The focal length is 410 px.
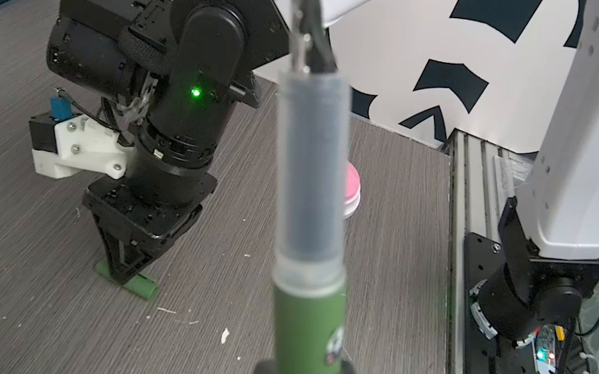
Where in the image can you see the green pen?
(308, 311)

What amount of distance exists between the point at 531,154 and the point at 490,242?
0.23 meters

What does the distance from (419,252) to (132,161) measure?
1.119 feet

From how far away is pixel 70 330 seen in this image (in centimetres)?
34.5

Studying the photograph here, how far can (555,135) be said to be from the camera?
0.30 metres

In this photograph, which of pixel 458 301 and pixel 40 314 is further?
pixel 458 301

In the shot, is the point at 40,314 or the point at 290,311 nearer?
the point at 290,311

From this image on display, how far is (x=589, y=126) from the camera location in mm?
265

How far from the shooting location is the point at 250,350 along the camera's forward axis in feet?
1.22

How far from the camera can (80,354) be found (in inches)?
13.25

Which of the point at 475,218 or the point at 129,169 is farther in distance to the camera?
the point at 475,218

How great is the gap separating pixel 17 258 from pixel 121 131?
0.546 ft

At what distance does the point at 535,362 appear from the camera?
43.3cm

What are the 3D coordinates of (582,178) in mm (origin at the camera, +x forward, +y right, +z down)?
(291, 204, -6)

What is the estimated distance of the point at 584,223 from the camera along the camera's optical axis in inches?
12.45

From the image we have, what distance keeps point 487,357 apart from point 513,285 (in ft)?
0.25

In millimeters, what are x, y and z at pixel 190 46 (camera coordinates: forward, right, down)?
(222, -61, -74)

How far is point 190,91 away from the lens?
25.2 cm
